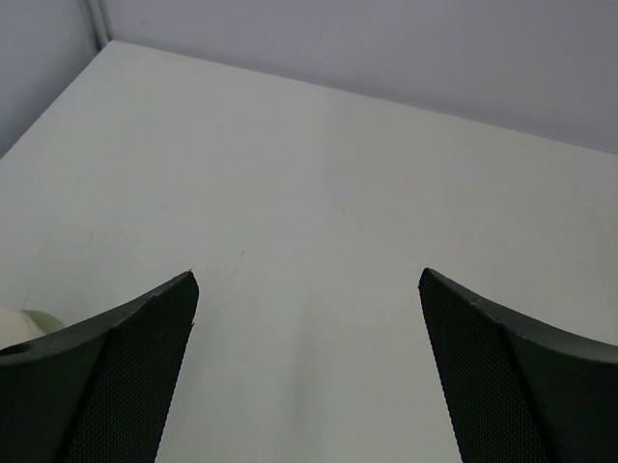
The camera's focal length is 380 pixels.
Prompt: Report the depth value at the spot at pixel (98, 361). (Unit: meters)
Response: 0.082 meters.

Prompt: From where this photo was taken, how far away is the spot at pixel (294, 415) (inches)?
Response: 13.6 inches.

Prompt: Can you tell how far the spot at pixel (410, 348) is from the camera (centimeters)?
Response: 40.2 centimeters.

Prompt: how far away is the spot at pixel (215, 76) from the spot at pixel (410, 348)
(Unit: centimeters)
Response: 50.7 centimeters.

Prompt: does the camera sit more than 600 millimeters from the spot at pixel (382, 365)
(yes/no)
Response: No.

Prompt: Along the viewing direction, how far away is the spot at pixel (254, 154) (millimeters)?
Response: 524 millimeters.

